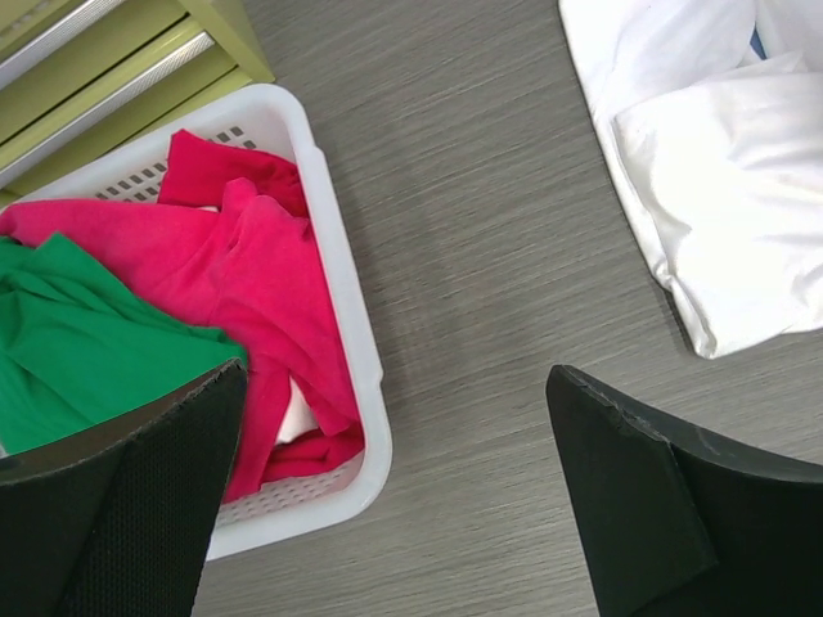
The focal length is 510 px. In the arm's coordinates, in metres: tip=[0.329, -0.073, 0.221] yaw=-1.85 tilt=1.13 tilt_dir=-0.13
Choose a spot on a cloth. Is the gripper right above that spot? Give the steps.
Cloth: pixel (90, 352)
Going straight down, the gripper lands at: (492, 404)
Offset right in the picture ≈ -0.220 m
Offset up in the picture ≈ 0.026 m
Picture right, in the arm's axes = (cos(yaw), sin(yaw)) = (cos(-1.85), sin(-1.85)) = (-0.276, -0.961)
Picture up, in the arm's axes = (-sin(yaw), cos(yaw)) = (0.961, -0.276)
Move = offset right × picture right + offset up × picture up = -0.220 × (-0.276, -0.961) + 0.026 × (0.961, -0.276) = (0.086, 0.204) m
Target = tip + move = (0.329, -0.073) + (0.086, 0.204) = (0.415, 0.131) m
Length of the move = √(0.086² + 0.204²) = 0.221 m
Lined up (within 0.02 m)? 0.221 ≥ 0.02, so no
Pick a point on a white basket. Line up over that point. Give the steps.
White basket: pixel (259, 116)
Going straight down, the gripper lands at: (492, 404)
Offset right in the picture ≈ -0.126 m
Offset up in the picture ≈ 0.176 m
Picture right, in the arm's axes = (cos(yaw), sin(yaw)) = (cos(-1.85), sin(-1.85)) = (-0.276, -0.961)
Picture up, in the arm's axes = (-sin(yaw), cos(yaw)) = (0.961, -0.276)
Move = offset right × picture right + offset up × picture up = -0.126 × (-0.276, -0.961) + 0.176 × (0.961, -0.276) = (0.204, 0.073) m
Target = tip + move = (0.329, -0.073) + (0.204, 0.073) = (0.533, 0.000) m
Length of the move = √(0.204² + 0.073²) = 0.217 m
Lined up before moving (within 0.02 m)? 0.217 ≥ 0.02, so no
